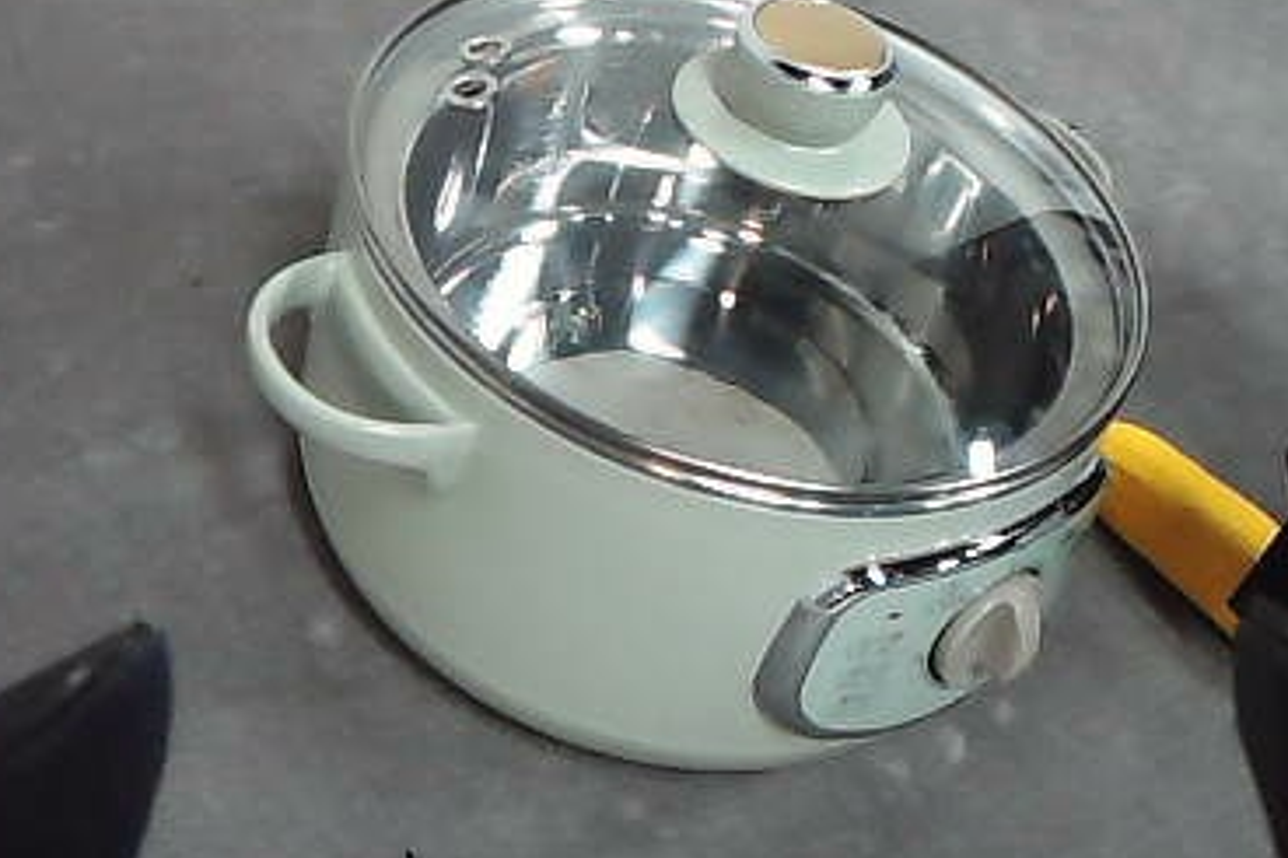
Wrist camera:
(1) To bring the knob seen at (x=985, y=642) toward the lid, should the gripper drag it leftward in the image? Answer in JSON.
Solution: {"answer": "yes"}
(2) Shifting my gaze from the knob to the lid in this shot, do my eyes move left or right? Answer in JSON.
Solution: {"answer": "left"}
